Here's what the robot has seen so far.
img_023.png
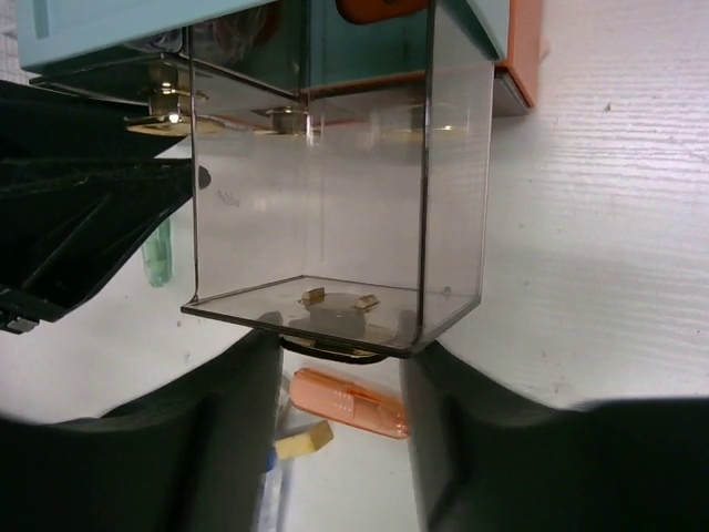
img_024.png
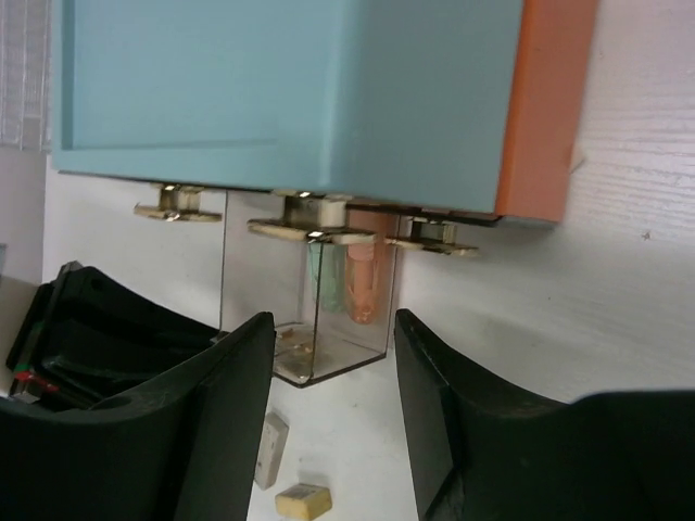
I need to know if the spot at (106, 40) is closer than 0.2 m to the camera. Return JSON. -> {"estimate": true}
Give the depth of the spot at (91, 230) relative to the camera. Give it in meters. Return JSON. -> {"estimate_m": 0.563}
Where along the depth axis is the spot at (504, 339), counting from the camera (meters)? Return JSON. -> {"estimate_m": 0.204}
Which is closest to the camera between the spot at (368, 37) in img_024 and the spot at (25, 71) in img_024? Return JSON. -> {"estimate": "spot at (368, 37) in img_024"}
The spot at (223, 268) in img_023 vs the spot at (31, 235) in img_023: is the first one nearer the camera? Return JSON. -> {"estimate": true}
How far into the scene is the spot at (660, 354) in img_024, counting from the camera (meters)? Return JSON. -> {"estimate_m": 0.164}
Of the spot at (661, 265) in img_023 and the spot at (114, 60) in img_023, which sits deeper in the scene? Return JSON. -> {"estimate": "spot at (661, 265) in img_023"}
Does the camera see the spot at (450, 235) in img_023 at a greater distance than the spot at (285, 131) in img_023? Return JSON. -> {"estimate": false}
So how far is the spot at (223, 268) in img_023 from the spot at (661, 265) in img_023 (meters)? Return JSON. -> {"estimate_m": 0.187}
